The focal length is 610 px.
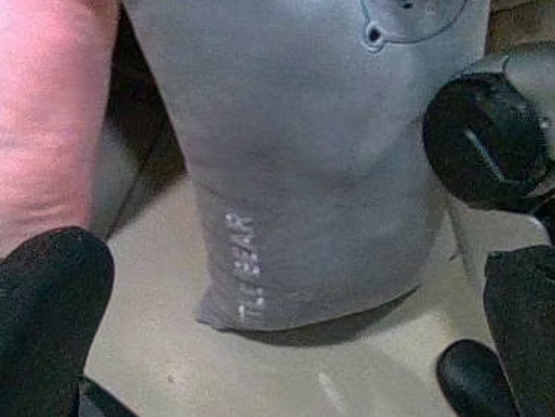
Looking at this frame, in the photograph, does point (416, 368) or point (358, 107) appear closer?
point (358, 107)

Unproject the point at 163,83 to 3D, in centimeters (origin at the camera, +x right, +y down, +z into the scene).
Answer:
(-7.9, -8.6, 41.4)

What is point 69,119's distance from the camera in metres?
0.490

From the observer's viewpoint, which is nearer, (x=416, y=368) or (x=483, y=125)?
(x=483, y=125)

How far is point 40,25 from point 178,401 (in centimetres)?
34.8

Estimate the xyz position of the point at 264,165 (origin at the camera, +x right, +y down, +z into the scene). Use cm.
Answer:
(-0.9, -2.9, 41.8)

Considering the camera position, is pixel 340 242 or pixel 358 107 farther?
pixel 340 242

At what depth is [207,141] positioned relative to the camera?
422 millimetres

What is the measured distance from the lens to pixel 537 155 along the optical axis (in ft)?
1.158

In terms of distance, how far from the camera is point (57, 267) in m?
0.081

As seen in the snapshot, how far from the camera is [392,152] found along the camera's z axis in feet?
1.359

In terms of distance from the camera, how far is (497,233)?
0.414 meters

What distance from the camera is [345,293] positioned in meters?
0.532

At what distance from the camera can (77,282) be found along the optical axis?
84mm

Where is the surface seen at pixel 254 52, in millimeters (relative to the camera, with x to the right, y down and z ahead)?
(-14, -95, 369)

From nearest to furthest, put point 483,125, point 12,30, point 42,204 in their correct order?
1. point 483,125
2. point 12,30
3. point 42,204

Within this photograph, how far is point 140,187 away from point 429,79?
37.5 centimetres

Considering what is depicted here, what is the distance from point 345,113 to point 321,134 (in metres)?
0.020

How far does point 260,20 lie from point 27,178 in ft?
0.879

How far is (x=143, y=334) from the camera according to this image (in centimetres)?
58.3

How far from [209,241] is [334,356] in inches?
7.26

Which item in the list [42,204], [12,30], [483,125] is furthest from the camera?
[42,204]

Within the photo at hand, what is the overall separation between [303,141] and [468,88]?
0.106 m
